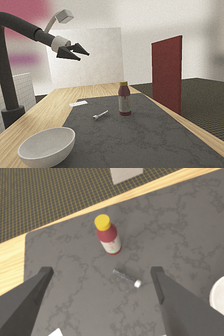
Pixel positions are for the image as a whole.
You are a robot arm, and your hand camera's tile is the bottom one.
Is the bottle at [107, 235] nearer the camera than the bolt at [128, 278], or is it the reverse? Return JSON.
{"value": "bottle"}

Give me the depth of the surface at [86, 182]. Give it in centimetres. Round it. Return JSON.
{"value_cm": 178}

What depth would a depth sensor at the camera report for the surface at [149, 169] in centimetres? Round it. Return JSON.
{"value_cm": 165}

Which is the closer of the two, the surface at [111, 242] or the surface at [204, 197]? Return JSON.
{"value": "surface at [111, 242]"}

